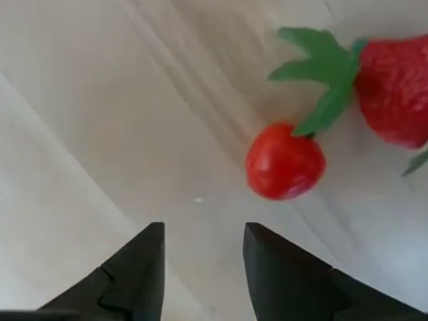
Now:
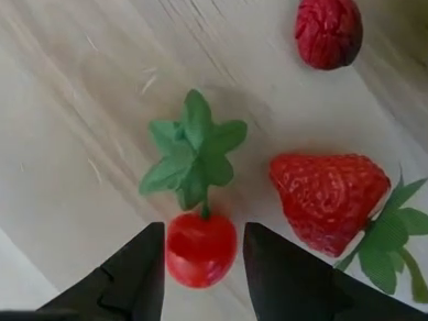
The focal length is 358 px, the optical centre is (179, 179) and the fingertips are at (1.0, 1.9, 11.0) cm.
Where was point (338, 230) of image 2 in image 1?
[426, 114]
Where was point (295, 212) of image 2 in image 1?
[375, 103]
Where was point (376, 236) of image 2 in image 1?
out of view
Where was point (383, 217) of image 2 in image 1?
out of view
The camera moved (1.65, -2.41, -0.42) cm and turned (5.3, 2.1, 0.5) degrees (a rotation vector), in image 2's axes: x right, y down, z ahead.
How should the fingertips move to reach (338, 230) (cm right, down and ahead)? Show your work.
In image 1: (426, 114)
Lens distortion: small
Without the rotation = (426, 114) rotated by (-5.3, -2.1, -0.5) degrees = (404, 147)
Shift in y = 147 - 230 = -83 px
Pixels from centre = 147 - 179 = -32 px
Depth = (focal length * move down - pixels from centre * move ahead) / shift = (358 * (-2.41) - (-32) * (-0.42)) / (-83) = (-862.78 - 13.44) / (-83) = -876.22 / (-83) = 10.6 cm
Right of the camera = (x - centre x) * depth / focal length = (338 - 179) * 10.6 / 358 = 4.7 cm
Down from the camera = (y - centre y) * depth / focal length = (230 - 179) * 10.6 / 358 = 1.5 cm
From the fingertips = (right, down, depth) - fingertips = (4.7, 1.5, 10.6) - (1.0, 1.9, 11.0) = (3.7, -0.4, -0.4) cm
Between the fingers? maybe
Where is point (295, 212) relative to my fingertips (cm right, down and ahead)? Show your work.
In image 1: (375, 103)
Lens distortion: small
Without the rotation = (375, 103) rotated by (-5.3, -2.1, -0.5) degrees = (355, 137)
Shift in y = 137 - 212 = -75 px
Pixels from centre = 137 - 179 = -42 px
Depth = (focal length * move down - pixels from centre * move ahead) / shift = (358 * (-2.41) - (-42) * (-0.42)) / (-75) = (-862.78 - 17.64) / (-75) = -880.42 / (-75) = 11.7 cm
Right of the camera = (x - centre x) * depth / focal length = (295 - 179) * 11.7 / 358 = 3.8 cm
Down from the camera = (y - centre y) * depth / focal length = (212 - 179) * 11.7 / 358 = 1.1 cm
From the fingertips = (right, down, depth) - fingertips = (3.8, 1.1, 11.7) - (1.0, 1.9, 11.0) = (2.8, -0.8, 0.7) cm
Between the fingers? maybe
